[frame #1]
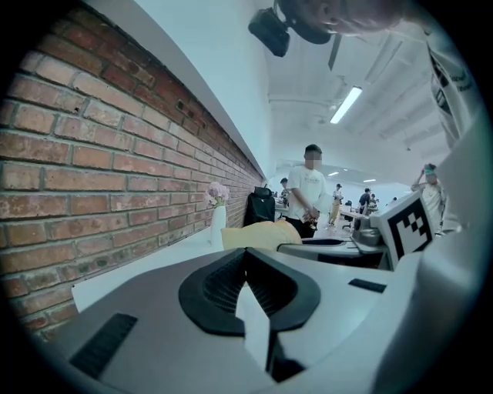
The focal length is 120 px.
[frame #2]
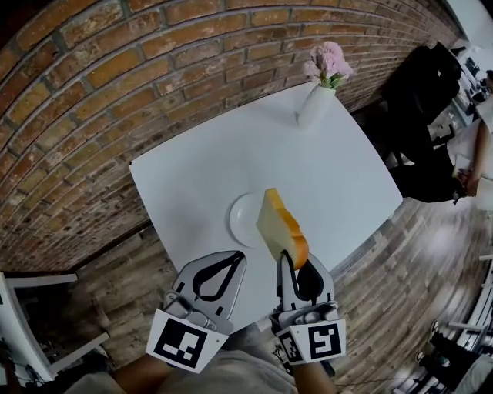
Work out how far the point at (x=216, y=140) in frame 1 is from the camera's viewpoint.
0.70 m
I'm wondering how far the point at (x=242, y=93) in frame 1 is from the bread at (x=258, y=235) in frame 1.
0.86 m
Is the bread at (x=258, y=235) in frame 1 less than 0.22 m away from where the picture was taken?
yes
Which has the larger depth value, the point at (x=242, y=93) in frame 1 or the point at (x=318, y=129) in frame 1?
the point at (x=318, y=129) in frame 1
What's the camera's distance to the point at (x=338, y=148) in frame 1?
2.90 m
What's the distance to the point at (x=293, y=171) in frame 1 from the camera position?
1.25 m
